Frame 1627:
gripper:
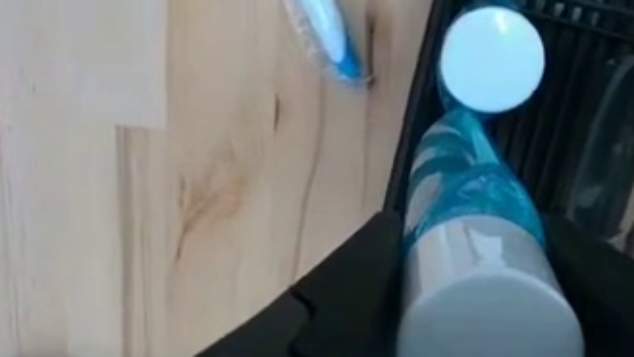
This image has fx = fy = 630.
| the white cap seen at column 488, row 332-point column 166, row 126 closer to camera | The white cap seen at column 488, row 332. |
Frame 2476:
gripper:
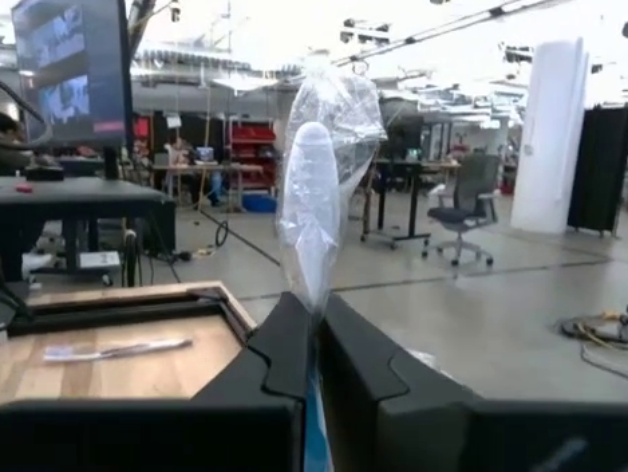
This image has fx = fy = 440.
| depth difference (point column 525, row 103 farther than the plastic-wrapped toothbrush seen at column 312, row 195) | 245 inches. |
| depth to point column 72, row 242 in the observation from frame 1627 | 11 inches. |
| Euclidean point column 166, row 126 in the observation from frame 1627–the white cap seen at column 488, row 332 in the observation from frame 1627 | 8 inches. |
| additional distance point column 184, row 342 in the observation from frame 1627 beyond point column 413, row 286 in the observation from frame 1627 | 8 inches. |
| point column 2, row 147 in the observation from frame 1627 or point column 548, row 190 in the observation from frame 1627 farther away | Point column 2, row 147 in the observation from frame 1627. |
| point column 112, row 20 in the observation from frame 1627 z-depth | 10 inches. |
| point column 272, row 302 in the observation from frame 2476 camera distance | 123 inches. |
